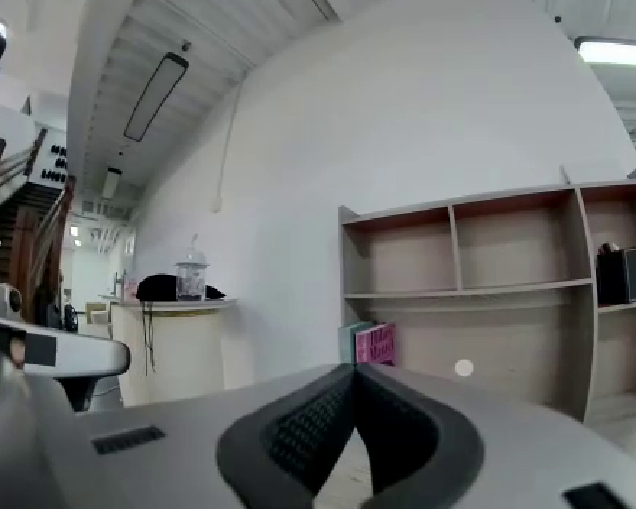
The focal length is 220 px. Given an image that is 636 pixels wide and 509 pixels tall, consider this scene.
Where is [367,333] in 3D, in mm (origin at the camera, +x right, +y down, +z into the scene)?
(122, 200, 524)

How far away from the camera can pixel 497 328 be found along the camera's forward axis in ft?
1.446

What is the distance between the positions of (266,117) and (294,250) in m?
0.907

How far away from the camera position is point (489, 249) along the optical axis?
482 millimetres

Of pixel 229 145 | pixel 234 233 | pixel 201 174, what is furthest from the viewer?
pixel 201 174

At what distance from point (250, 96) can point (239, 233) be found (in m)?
1.095

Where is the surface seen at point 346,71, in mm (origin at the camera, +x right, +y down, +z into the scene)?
(106, -910, 904)

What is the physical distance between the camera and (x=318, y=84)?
3.298 feet

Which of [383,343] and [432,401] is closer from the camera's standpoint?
[432,401]

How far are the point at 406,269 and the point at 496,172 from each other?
402 mm

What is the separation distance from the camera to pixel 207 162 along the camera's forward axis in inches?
64.97

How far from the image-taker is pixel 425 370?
0.543m

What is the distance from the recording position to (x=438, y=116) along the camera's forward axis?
0.611 m

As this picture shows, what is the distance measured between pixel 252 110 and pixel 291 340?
57.91 inches

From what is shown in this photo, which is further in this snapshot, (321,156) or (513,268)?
(321,156)

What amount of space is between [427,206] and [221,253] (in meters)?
1.163

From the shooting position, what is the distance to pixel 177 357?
61.5 cm

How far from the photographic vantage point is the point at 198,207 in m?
1.606

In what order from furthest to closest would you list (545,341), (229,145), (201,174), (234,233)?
1. (201,174)
2. (229,145)
3. (234,233)
4. (545,341)

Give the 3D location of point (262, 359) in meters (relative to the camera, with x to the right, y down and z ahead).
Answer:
(-0.270, 0.485, 0.973)

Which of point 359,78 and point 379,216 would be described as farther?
point 359,78

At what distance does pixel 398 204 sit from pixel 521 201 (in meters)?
0.365

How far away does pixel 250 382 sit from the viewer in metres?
1.012
